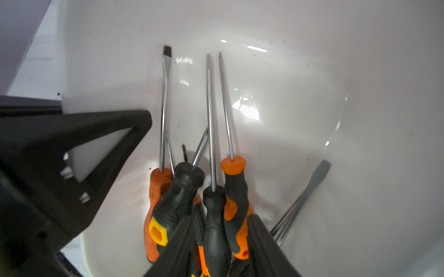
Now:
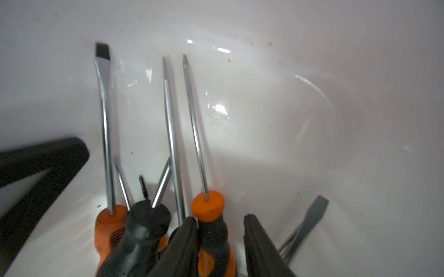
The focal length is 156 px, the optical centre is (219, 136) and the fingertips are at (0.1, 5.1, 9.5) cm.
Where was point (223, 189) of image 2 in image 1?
[245, 155]
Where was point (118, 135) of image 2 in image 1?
[170, 113]
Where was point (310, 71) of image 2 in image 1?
[317, 59]
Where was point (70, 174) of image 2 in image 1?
[142, 135]
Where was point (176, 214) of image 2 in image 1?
[209, 175]
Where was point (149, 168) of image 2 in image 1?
[189, 138]
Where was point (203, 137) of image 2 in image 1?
[230, 114]
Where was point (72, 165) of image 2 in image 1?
[143, 128]
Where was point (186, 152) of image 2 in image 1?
[218, 126]
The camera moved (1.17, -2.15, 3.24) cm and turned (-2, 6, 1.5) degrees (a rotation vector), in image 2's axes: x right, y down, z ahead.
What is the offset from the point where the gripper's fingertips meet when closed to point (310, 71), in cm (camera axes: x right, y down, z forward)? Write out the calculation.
In image 1: (317, 59)
Lens distortion: small, but non-square pixels can throw off triangulation
Depth by eye ~ 7.5 cm
Right of the camera ~ 4.4 cm
Down from the camera ~ -2.9 cm
Offset = (right, down, depth) - fingertips = (4.4, -2.9, 7.5) - (0.1, 5.1, 9.5) = (4.3, -8.0, -2.0) cm
If I closed now, would that point be between the fingertips? no
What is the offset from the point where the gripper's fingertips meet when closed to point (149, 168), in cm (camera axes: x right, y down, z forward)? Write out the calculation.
In image 1: (189, 138)
Lens distortion: small, but non-square pixels can throw off triangulation
Depth by eye ~ 11.2 cm
Right of the camera ~ -5.1 cm
Down from the camera ~ 2.1 cm
Offset = (right, down, depth) - fingertips = (-5.1, 2.1, 11.2) - (0.1, 5.1, 9.5) = (-5.2, -3.0, 1.7) cm
If I closed now, would that point be between the fingertips? no
